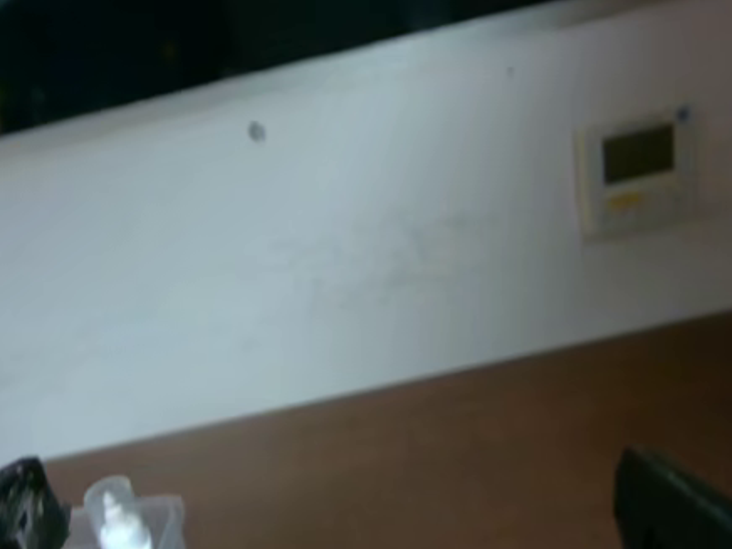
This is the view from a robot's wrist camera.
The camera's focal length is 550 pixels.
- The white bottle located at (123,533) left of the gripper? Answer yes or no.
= Yes
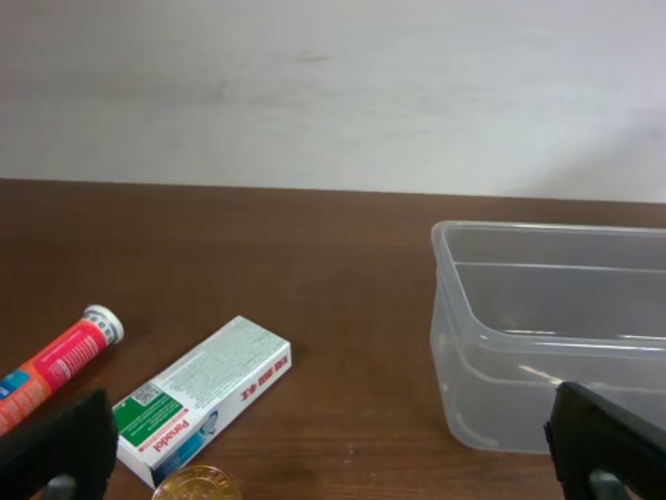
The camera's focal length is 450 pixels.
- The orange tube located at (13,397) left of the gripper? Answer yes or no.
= Yes
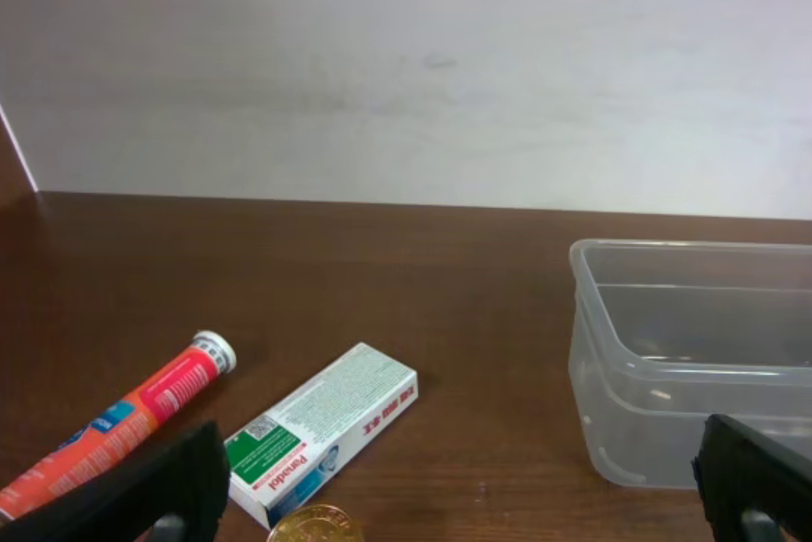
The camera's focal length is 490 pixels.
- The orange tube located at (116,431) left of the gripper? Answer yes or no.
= Yes
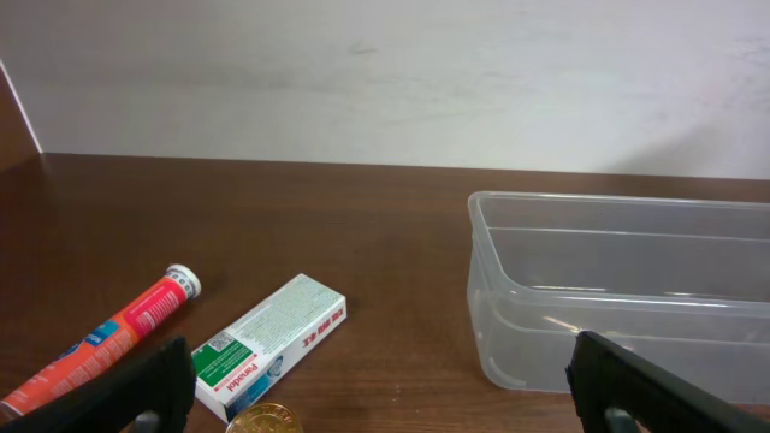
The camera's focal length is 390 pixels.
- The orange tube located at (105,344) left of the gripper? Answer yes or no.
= Yes
